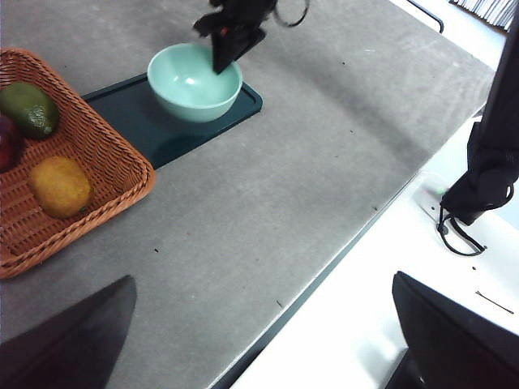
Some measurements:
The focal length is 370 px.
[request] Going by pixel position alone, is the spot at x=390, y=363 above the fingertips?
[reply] No.
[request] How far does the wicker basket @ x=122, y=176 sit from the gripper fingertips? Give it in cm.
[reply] Distance is 36.8 centimeters.
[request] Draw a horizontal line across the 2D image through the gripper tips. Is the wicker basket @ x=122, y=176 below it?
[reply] No.
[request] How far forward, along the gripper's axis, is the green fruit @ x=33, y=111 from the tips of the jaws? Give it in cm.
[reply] Close to 34.2 centimeters.
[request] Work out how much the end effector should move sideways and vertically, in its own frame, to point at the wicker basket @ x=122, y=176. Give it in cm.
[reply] It's 17.4 centimeters to the left and 6.3 centimeters down in the gripper's frame.
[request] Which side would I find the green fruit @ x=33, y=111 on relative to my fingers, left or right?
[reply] Should be left.
